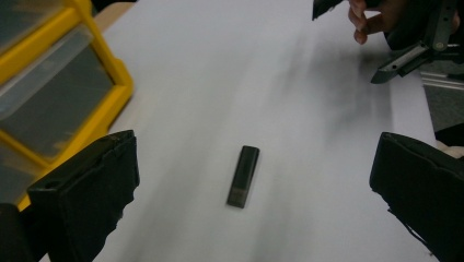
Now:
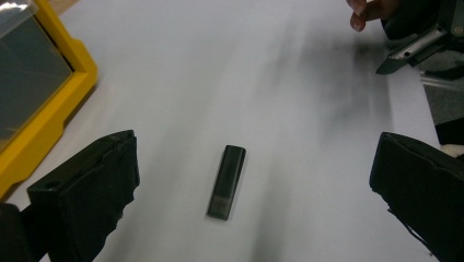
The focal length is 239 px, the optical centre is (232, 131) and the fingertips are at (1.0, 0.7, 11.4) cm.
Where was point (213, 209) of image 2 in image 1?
[232, 198]
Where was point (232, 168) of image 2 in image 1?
[248, 165]
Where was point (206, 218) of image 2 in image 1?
[226, 206]
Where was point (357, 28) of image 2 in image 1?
[359, 42]
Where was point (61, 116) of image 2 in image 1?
[105, 122]
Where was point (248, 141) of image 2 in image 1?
[262, 142]
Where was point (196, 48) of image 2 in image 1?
[216, 61]
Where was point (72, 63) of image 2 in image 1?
[114, 78]
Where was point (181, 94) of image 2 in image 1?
[202, 102]
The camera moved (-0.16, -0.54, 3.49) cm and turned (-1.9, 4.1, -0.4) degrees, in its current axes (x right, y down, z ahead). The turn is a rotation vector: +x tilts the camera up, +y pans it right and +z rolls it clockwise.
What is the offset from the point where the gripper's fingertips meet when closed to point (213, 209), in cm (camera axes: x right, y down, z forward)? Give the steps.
Match in image 1: (232, 198)
Lens distortion: small
Corrected for the turn = (232, 198) rotated by (1.9, -4.1, 0.4) degrees = (215, 190)
Parallax in y = 190 − 209 = -19 px
Pixels from centre = 190 − 131 = 59 px
Depth = (focal length × move down − pixels from centre × move ahead) / parallax = (239 × (-0.54) − 59 × 3.49) / (-19) = (-129.06 − 205.91) / (-19) = -334.97 / (-19) = 17.6 cm
Right of the camera = (x − centre x) × depth / focal length = (213 − 232) × 17.6 / 239 = -1.4 cm
Down from the camera = (y − centre y) × depth / focal length = (209 − 131) × 17.6 / 239 = 5.7 cm
From the fingertips = (right, down, depth) − fingertips = (-1.4, 5.7, 17.6) − (1.0, 0.7, 11.4) = (-2.4, 5.0, 6.2) cm
Between the fingers? no
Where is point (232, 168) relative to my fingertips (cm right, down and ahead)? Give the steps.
Match in image 1: (248, 165)
Lens distortion: small
Corrected for the turn = (248, 165) rotated by (1.9, -4.1, 0.4) degrees = (231, 157)
Parallax in y = 157 − 168 = -11 px
Pixels from centre = 157 − 131 = 26 px
Depth = (focal length × move down − pixels from centre × move ahead) / parallax = (239 × (-0.54) − 26 × 3.49) / (-11) = (-129.06 − 90.74) / (-11) = -219.8 / (-11) = 20.0 cm
Right of the camera = (x − centre x) × depth / focal length = (232 − 232) × 20.0 / 239 = 0.0 cm
Down from the camera = (y − centre y) × depth / focal length = (168 − 131) × 20.0 / 239 = 3.1 cm
From the fingertips = (right, down, depth) − fingertips = (0.0, 3.1, 20.0) − (1.0, 0.7, 11.4) = (-1.0, 2.4, 8.6) cm
Between the fingers? no
